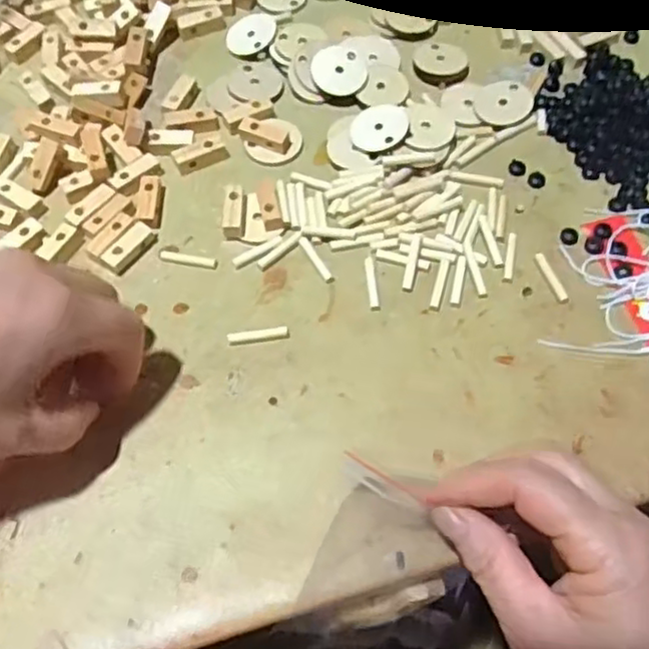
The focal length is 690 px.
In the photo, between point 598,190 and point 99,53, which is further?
point 99,53

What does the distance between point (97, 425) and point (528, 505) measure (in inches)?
7.82

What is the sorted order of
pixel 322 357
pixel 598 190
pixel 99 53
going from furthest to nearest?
1. pixel 99 53
2. pixel 598 190
3. pixel 322 357

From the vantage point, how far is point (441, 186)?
39.1 centimetres

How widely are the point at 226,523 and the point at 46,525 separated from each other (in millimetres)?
82

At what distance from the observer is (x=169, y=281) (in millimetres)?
373

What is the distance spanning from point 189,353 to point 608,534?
0.21 metres

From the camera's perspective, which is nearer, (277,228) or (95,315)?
(95,315)

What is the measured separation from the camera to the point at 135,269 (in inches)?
14.79

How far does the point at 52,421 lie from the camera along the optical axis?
282 millimetres

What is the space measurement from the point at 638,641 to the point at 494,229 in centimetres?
21.6

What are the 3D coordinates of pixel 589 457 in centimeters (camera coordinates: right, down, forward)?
(12.3, 6.2, 32.2)

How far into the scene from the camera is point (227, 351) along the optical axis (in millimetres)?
353

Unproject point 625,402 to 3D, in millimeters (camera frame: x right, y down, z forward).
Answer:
(145, 37, 335)

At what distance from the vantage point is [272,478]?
322mm

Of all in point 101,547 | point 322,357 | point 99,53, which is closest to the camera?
point 101,547

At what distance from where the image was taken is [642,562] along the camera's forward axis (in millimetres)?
236

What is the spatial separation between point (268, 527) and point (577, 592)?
0.432ft

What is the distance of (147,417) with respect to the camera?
0.34 metres

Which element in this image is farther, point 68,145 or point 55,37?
point 55,37

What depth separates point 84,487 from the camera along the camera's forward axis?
1.058 ft

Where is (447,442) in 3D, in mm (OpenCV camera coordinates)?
(58, 56, 329)

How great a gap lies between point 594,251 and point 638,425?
9.8cm
